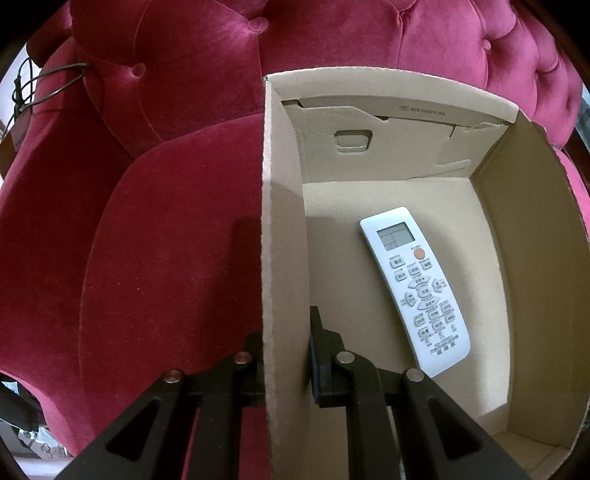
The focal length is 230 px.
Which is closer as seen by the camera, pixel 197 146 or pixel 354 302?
pixel 354 302

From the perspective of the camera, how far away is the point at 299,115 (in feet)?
0.438

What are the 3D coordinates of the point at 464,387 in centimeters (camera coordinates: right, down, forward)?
(14.9, 11.3, 12.5)

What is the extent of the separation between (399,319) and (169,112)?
389 millimetres

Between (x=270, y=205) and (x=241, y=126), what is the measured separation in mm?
258

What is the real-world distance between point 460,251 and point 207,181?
27.1cm

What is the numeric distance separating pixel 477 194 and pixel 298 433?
267mm

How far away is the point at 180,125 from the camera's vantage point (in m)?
0.282

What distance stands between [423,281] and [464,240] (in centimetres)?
7.8

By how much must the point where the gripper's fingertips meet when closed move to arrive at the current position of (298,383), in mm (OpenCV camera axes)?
(4, 13, -55)

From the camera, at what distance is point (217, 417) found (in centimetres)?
5.0

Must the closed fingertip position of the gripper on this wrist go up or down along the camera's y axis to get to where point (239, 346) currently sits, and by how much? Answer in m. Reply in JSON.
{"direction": "down", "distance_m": 0.037}

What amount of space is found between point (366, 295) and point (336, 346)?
87 mm

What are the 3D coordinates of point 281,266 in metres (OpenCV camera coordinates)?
(-0.003, 0.004, 0.078)

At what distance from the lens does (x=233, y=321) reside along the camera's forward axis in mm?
172

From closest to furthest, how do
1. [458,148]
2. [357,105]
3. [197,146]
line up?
[357,105]
[458,148]
[197,146]

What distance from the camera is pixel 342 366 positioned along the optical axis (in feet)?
0.244

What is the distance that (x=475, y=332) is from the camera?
14.0 centimetres

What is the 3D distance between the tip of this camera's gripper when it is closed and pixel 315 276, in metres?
0.054

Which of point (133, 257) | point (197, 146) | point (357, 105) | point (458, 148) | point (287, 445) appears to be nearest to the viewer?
point (287, 445)

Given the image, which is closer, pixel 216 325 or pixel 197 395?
pixel 197 395

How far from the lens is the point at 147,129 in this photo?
27.5cm

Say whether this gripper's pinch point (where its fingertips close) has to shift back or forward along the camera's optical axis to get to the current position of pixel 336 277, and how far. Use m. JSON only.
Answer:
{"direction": "forward", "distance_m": 0.045}

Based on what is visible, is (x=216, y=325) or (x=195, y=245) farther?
(x=195, y=245)

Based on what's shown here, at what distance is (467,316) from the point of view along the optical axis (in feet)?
0.479

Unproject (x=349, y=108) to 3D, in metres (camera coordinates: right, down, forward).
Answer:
(0.041, -0.100, 0.128)

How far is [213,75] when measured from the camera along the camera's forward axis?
0.727 feet
